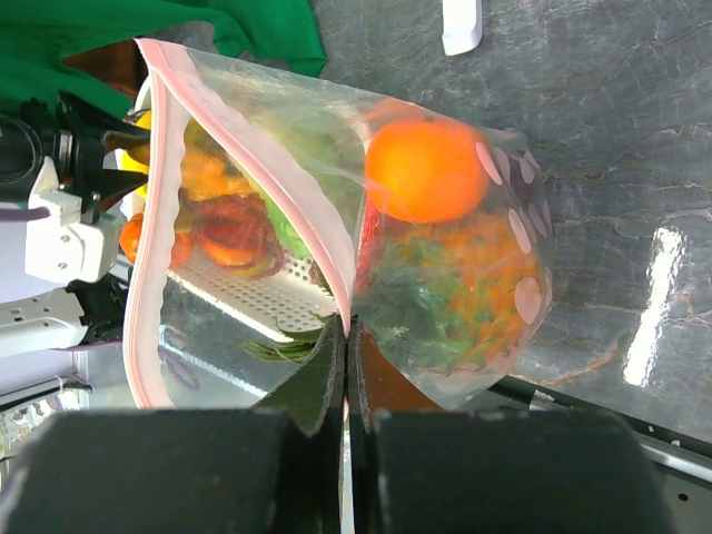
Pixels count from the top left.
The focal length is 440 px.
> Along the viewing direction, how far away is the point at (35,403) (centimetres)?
83.9
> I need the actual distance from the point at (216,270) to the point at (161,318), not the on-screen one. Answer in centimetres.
2.8
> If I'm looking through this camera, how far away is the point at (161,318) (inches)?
6.8
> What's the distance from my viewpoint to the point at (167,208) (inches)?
6.2
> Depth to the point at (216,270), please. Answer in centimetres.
17.9
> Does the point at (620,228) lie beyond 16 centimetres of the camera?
Yes.
